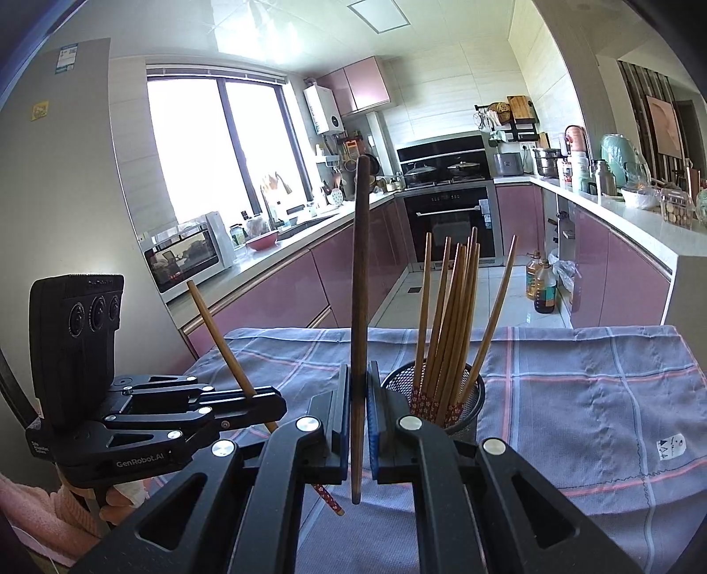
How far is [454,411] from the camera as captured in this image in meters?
0.203

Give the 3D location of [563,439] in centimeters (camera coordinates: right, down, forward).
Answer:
(20.9, 13.5, 18.7)

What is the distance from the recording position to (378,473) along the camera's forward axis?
6.7 cm

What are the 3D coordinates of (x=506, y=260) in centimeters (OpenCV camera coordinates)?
(134.8, -40.0, 212.7)

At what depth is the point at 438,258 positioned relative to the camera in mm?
2419

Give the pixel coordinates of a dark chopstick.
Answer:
(361, 310)

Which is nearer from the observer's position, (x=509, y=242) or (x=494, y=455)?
(x=494, y=455)

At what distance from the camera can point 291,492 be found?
0.053 m

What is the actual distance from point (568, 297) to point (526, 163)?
1.406 meters

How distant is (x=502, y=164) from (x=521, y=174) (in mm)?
196

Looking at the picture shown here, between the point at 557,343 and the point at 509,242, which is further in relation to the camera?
the point at 509,242

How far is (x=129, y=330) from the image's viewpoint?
1.520 feet

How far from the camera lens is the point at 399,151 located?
244.4 cm

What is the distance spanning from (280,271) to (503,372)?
0.935 m

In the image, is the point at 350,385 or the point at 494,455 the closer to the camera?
the point at 494,455

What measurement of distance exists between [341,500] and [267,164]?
7.332 ft

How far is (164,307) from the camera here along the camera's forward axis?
0.557 metres

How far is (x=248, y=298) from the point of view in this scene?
2.987 feet
